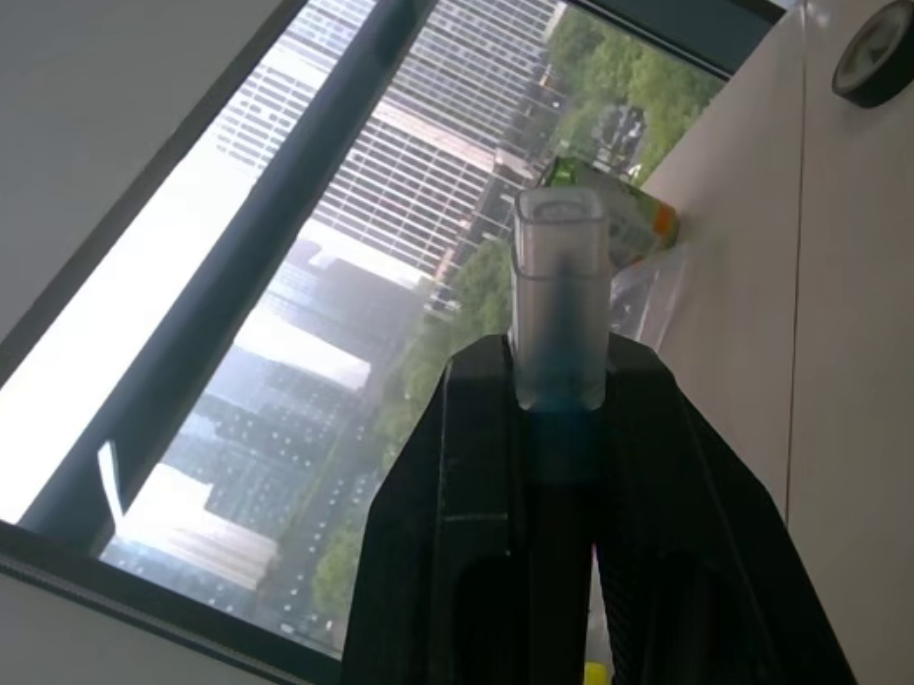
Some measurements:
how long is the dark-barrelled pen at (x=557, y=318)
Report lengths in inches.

close to 1.0 in

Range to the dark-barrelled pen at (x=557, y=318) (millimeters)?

About 74 mm from the camera.

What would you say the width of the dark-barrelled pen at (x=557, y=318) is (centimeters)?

My estimate is 1.1 cm.

